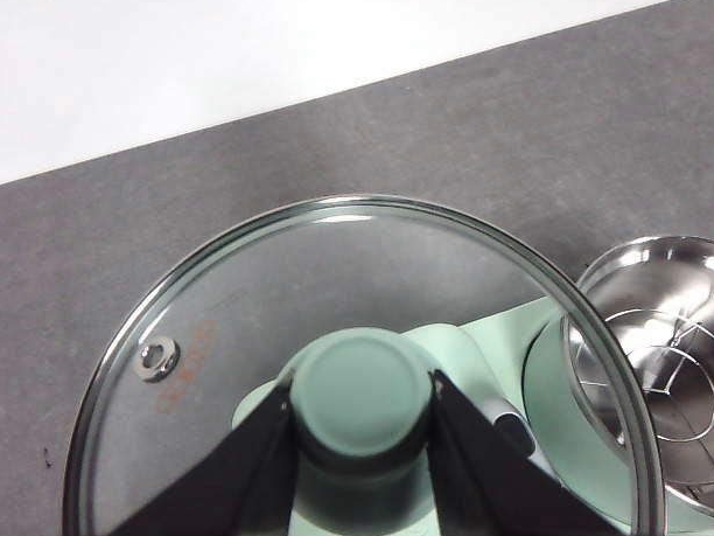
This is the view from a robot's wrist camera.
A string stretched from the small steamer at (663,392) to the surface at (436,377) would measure 29.5 centimetres.
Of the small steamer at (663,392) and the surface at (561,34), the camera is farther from the surface at (561,34).
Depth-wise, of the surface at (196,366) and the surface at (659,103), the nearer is the surface at (196,366).
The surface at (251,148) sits 54.0 centimetres from the camera.
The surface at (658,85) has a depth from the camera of 57.9 centimetres.
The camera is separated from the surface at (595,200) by 50.5 centimetres.
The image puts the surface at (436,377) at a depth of 11.5 centimetres.
